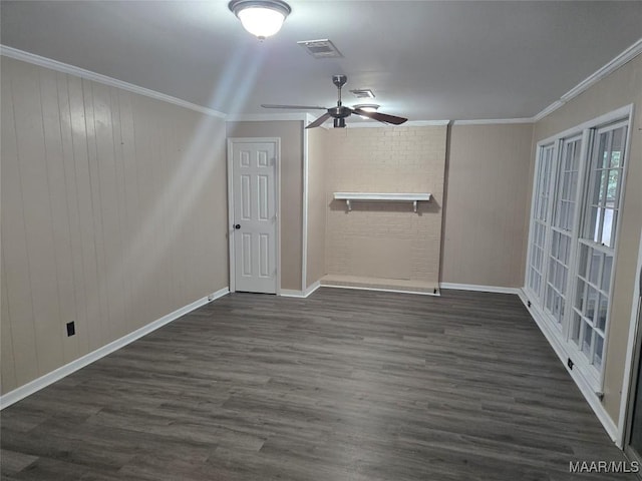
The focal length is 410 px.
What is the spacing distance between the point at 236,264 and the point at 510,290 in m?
4.03

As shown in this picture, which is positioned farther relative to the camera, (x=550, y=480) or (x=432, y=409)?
(x=432, y=409)

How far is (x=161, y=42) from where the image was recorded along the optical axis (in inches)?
106

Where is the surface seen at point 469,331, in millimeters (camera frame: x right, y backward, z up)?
(1637, -4504, -998)

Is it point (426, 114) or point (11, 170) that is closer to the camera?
point (11, 170)

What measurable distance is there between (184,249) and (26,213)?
1.99 m

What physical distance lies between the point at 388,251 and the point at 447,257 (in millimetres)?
897

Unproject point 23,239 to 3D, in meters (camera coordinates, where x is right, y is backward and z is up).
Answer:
(-2.16, -2.98, 0.00)

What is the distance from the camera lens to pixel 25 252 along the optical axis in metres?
3.00

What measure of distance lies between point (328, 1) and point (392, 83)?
5.82 ft

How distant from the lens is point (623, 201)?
8.87 ft

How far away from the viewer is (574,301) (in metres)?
3.62

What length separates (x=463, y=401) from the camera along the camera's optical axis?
306 centimetres

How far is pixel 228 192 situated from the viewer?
19.0ft

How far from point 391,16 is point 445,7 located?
283 mm

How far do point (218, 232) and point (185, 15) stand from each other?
3663 mm

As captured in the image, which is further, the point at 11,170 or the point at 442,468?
the point at 11,170

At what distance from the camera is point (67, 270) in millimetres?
3357

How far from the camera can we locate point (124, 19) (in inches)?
90.4

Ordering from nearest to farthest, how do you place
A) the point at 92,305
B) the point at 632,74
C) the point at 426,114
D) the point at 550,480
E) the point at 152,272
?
the point at 550,480
the point at 632,74
the point at 92,305
the point at 152,272
the point at 426,114

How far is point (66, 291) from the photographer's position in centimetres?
336

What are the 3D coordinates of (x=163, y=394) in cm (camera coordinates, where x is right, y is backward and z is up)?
(-120, -311, -117)

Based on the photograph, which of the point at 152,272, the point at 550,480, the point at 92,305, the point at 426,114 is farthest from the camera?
the point at 426,114
